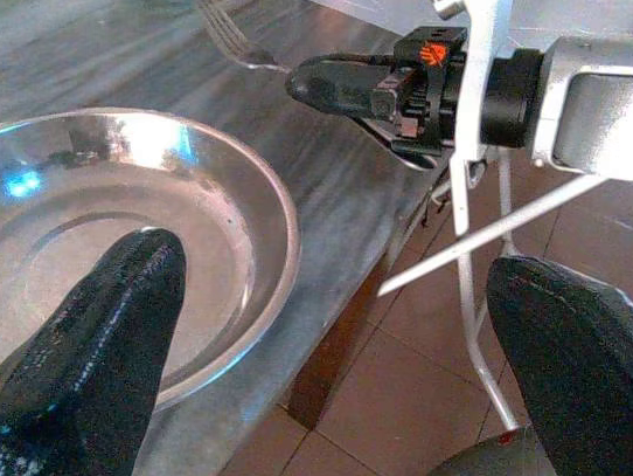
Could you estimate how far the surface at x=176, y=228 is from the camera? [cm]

22.4 cm

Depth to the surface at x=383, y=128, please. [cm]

27.3 cm

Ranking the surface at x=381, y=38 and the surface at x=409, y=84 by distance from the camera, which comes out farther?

the surface at x=381, y=38

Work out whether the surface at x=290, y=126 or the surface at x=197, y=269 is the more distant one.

the surface at x=290, y=126

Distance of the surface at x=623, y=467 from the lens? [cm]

6.5 cm

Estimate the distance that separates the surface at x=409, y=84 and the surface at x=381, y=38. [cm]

22.2 cm

